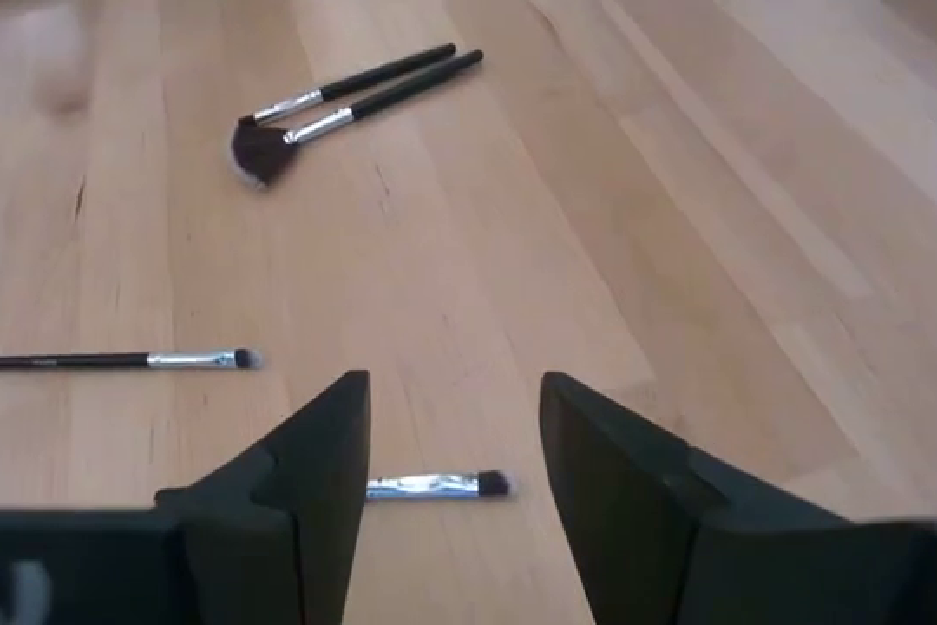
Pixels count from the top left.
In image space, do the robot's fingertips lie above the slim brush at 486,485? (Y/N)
Y.

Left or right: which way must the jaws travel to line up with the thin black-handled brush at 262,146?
Left.

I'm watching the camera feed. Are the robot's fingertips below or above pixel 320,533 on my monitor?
Above.

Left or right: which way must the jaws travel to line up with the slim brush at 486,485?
Right.

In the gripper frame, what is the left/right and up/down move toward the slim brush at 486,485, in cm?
1.7 cm right, 7.2 cm down.

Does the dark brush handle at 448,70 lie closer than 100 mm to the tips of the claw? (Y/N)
N.

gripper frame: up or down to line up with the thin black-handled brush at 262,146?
Up.

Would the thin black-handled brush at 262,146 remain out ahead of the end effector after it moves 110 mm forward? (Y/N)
Y.

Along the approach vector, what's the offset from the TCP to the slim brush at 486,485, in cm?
7.0 cm.

